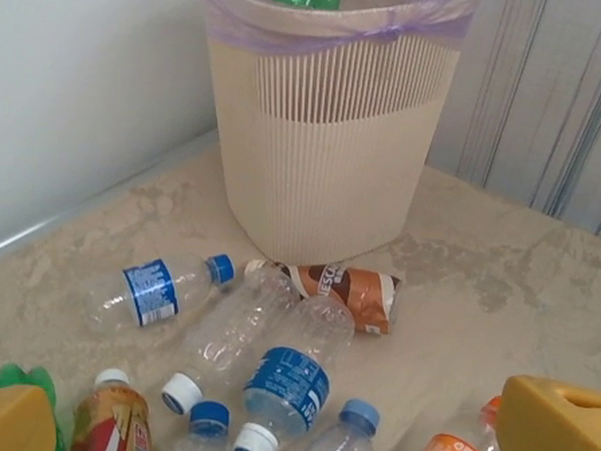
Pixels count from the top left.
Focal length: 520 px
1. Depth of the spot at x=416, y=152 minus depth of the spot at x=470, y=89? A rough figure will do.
-22 cm.
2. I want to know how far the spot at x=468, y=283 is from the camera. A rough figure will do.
61 cm.
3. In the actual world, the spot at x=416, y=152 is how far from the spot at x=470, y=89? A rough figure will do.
29 cm.
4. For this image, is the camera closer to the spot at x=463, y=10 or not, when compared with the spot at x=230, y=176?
Yes.
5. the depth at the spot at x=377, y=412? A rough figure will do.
44 cm.
